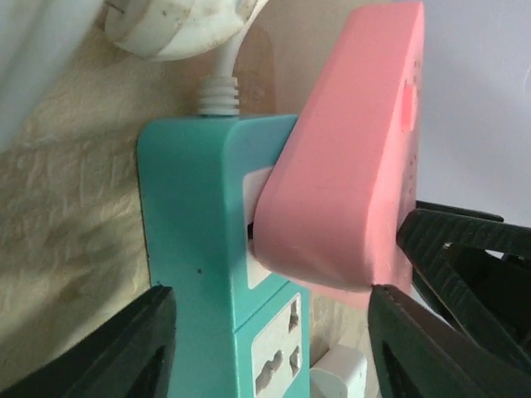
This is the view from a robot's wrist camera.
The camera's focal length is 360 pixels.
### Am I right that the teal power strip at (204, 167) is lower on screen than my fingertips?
no

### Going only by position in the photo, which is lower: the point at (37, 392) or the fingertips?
the point at (37, 392)

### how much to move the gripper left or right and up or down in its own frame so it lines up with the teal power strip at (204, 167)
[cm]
left 1.6 / up 3.6

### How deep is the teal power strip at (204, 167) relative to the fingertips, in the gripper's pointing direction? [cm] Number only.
0.8

